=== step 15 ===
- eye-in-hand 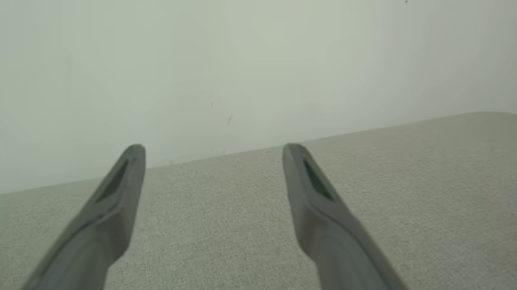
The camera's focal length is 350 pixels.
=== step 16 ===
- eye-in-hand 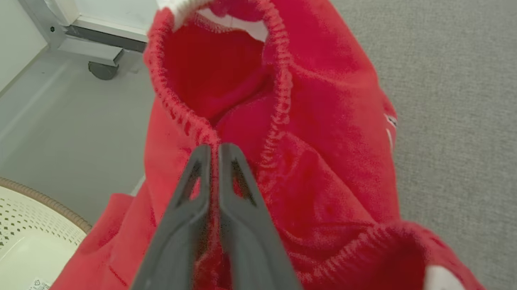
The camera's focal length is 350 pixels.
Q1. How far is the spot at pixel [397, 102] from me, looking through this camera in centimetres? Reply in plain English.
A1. It's 19.6 centimeters away.

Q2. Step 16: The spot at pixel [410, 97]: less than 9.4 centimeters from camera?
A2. No

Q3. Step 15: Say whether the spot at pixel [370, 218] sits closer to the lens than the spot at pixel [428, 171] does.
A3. Yes

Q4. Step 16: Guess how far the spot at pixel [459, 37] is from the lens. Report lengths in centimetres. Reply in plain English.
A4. I'd say 22.9 centimeters.

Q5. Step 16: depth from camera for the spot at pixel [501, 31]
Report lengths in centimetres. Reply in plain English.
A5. The camera is 23.1 centimeters from the spot at pixel [501, 31].

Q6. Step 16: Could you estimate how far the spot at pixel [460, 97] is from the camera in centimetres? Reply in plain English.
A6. 19.7 centimeters or so.

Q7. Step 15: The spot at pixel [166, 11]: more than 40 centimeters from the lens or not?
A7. Yes

